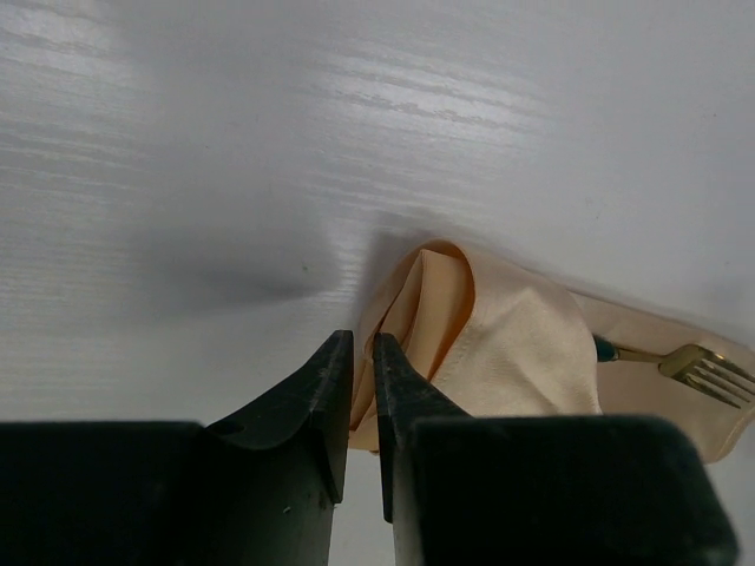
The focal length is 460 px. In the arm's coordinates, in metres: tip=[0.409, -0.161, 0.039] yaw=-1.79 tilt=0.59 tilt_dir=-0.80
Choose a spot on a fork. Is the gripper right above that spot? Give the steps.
Fork: at (696, 366)
Spot straight below the gripper: (340, 306)
Offset right in the picture ≈ 0.186 m
Offset up in the picture ≈ -0.060 m
Picture right, in the arm's axes = (cos(yaw), sin(yaw)) = (cos(-1.79), sin(-1.79)) = (-0.217, -0.976)
Picture up, in the arm's axes = (-sin(yaw), cos(yaw)) = (0.976, -0.217)
Move = offset right × picture right + offset up × picture up = 0.186 × (-0.217, -0.976) + (-0.060) × (0.976, -0.217) = (-0.099, -0.169) m
New position = tip + move = (0.409, -0.161) + (-0.099, -0.169) = (0.310, -0.330) m
Distance to move = √((-0.099)² + (-0.169)²) = 0.196 m
Lined up (within 0.02 m)? 0.196 ≥ 0.02, so no
